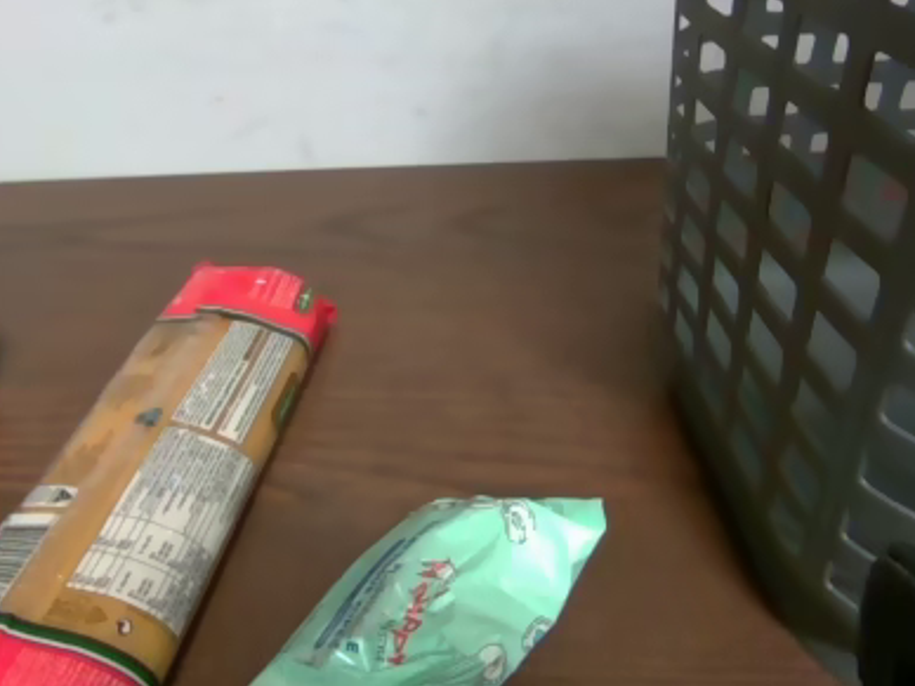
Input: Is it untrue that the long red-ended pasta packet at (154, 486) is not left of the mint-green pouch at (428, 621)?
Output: Yes
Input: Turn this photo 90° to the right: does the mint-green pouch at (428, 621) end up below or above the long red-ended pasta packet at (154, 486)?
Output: Below
